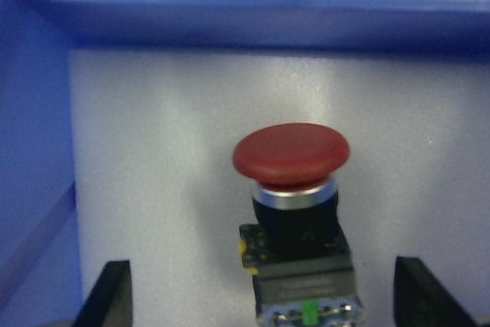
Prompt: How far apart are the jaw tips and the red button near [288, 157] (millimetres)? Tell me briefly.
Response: Distance from the claw tips to the red button near [288, 157] is estimated at 40 millimetres.

